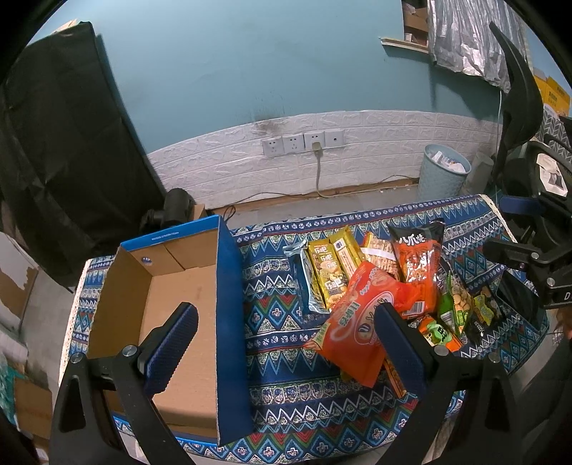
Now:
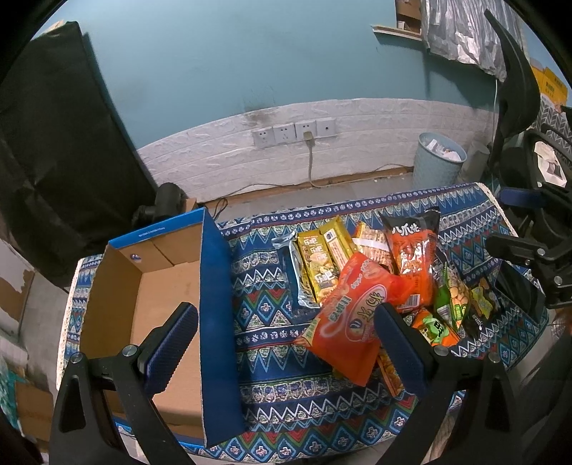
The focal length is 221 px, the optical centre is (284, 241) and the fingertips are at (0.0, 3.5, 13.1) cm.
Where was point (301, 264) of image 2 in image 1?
[311, 272]
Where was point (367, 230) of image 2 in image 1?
[374, 240]
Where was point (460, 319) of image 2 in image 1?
[462, 324]
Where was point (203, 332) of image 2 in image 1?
[219, 335]
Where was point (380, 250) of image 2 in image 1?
[387, 259]
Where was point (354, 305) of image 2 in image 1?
[363, 310]
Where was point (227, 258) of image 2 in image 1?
[239, 264]
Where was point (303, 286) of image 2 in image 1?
[314, 292]
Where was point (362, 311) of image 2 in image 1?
[370, 316]
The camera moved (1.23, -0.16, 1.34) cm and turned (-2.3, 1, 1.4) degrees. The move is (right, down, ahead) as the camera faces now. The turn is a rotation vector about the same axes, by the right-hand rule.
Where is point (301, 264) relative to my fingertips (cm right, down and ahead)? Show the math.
Match in image 1: (311, 272)
Lens distortion: small
Corrected for the turn = (311, 272) rotated by (2.3, -1, -1.4) degrees = (308, 262)
Parallax in x = 308 − 301 = 7 px, too small to triangulate
Depth by eye ≈ 33.5 cm
Right of the camera = (x − centre x) × depth / focal length = (301 − 284) × 33.5 / 221 = 2.6 cm
Down from the camera = (y − centre y) × depth / focal length = (264 − 241) × 33.5 / 221 = 3.5 cm
Offset = (right, down, depth) − fingertips = (2.6, 3.5, 33.5) − (0.0, 3.5, 13.1) = (2.6, 0.0, 20.4) cm
Between the fingers? no
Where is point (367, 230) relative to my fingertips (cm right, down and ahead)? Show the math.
Match in image 1: (374, 240)
Lens distortion: small
Corrected for the turn = (374, 240) rotated by (2.3, -1, -1.4) degrees = (369, 229)
Parallax in x = 369 − 367 = 2 px, too small to triangulate
Depth by eye ≈ 34.0 cm
Right of the camera ≈ 13.4 cm
Down from the camera ≈ -1.7 cm
Offset = (right, down, depth) − fingertips = (13.4, -1.7, 34.0) − (0.0, 3.5, 13.1) = (13.4, -5.2, 20.9) cm
Between the fingers? no
